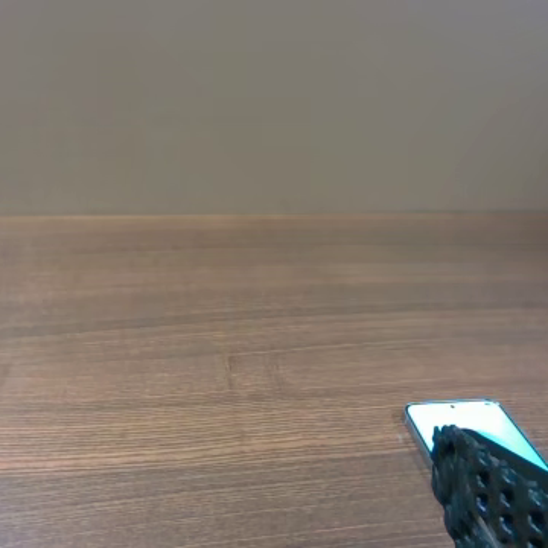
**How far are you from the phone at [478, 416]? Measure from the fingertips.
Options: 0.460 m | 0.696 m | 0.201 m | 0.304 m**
0.304 m

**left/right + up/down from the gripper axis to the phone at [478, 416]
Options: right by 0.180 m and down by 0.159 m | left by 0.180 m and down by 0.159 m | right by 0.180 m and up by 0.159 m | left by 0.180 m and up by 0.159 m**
right by 0.180 m and down by 0.159 m

